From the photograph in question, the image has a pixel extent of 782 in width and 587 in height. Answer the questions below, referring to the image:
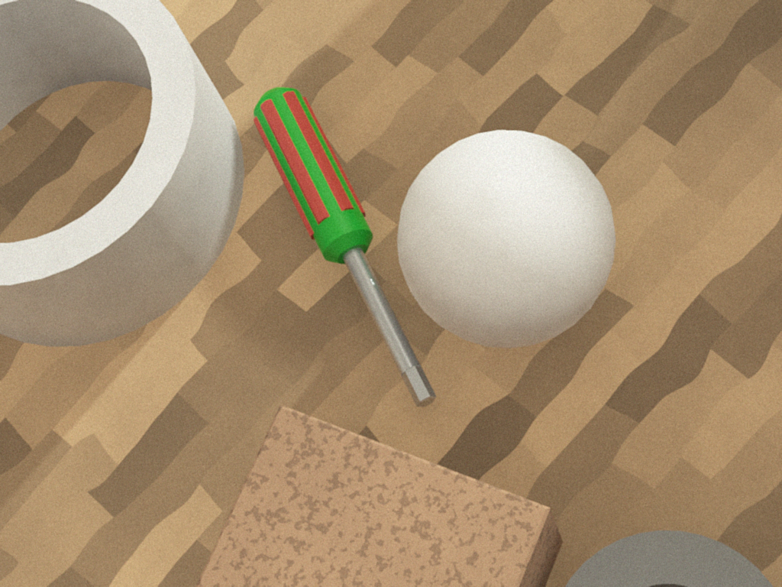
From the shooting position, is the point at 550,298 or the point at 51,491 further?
the point at 51,491

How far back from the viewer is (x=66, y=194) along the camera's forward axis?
45.1 centimetres

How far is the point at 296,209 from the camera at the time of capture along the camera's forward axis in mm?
425

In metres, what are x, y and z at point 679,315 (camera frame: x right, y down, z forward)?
(0.078, 0.006, 0.401)

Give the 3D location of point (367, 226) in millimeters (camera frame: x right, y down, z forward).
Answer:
(-7, -19, 417)

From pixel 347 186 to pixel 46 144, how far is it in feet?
0.335

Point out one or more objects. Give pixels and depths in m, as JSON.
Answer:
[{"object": "screwdriver", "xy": [332, 215], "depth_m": 0.414}]

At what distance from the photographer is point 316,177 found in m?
0.419

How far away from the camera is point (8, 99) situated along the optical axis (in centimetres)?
45.7

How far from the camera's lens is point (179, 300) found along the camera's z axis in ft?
1.411

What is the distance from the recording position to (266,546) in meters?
0.358

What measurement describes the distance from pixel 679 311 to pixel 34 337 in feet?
0.598

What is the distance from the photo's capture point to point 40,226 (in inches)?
17.67

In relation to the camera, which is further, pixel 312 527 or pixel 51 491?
pixel 51 491

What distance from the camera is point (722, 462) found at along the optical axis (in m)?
0.385

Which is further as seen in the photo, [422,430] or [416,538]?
[422,430]

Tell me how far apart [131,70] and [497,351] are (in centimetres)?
14.3

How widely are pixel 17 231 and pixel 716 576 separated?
230mm
